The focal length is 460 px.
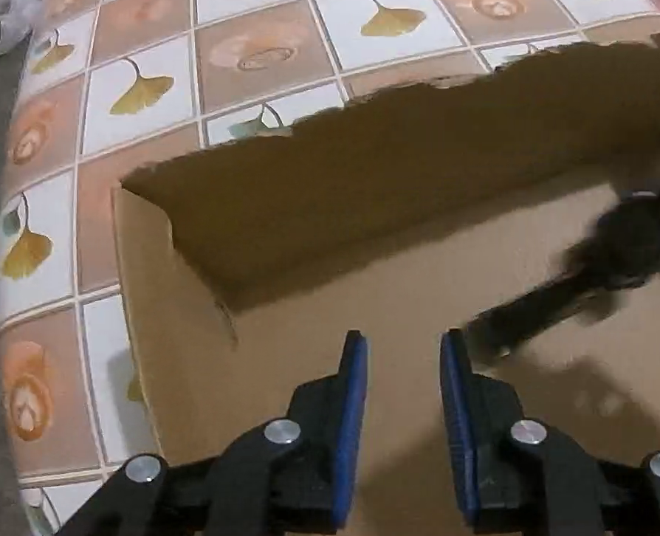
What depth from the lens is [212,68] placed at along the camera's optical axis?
29.7 cm

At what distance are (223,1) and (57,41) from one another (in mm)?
173

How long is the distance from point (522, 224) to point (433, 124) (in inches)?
3.96

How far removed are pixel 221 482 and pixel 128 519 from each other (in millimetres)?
18

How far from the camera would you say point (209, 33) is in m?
0.312

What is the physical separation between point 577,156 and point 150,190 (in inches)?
8.56

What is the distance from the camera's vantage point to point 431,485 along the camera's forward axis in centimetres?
19.3

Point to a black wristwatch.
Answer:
(633,247)

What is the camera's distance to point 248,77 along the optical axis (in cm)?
28.9

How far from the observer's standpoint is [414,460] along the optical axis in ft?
0.650

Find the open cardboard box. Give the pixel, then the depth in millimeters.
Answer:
[264,184], 161 millimeters

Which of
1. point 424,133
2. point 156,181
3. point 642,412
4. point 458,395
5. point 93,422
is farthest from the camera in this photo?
point 93,422

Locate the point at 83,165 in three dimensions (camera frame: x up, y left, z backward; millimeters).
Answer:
(67, 175, -278)

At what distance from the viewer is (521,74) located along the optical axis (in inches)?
5.77

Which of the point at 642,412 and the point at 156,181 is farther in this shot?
the point at 642,412

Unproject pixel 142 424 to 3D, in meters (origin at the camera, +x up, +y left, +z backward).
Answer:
(-0.083, 0.101, -0.217)

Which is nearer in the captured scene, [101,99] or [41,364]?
[41,364]

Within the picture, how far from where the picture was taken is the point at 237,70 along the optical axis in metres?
0.293

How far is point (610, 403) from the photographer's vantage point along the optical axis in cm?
19.3
